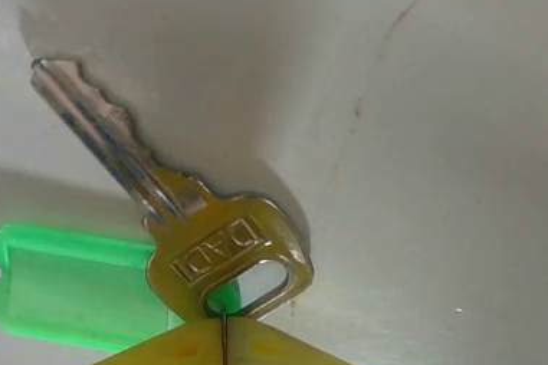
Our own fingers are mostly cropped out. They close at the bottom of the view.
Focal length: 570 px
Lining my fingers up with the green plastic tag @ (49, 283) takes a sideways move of 3.1 cm to the left.
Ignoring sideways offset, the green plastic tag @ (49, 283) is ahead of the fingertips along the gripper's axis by 0.9 cm.
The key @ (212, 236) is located 2.1 cm from the end effector's fingertips.
